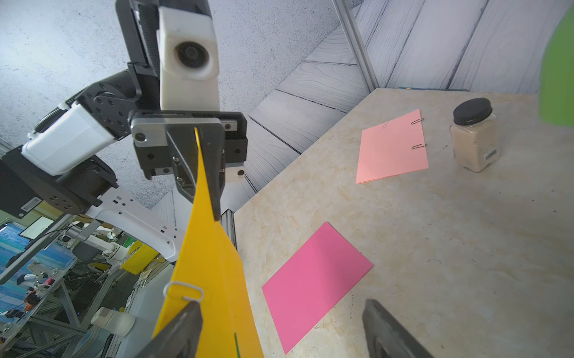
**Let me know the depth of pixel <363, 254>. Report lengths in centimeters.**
Estimated at 36.4 cm.

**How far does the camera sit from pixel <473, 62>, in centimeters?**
About 43.3 cm from the camera.

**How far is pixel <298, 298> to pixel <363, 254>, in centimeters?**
I'd say 14.5 cm.

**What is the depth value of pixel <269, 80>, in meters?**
Depth: 0.659 m.

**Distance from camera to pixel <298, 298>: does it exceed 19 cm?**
Yes.

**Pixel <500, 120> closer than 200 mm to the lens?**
No.

